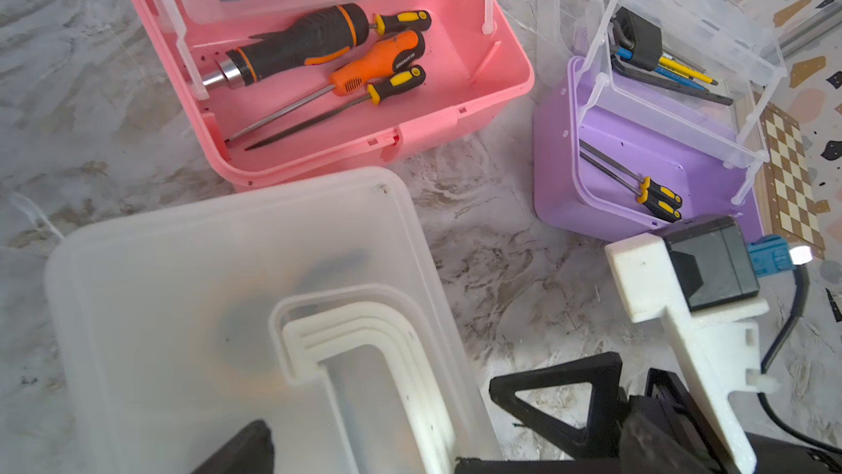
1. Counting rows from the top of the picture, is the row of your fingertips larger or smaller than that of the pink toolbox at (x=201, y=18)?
larger
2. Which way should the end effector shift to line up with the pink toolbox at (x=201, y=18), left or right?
left
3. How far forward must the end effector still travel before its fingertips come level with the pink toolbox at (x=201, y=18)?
17.6 cm
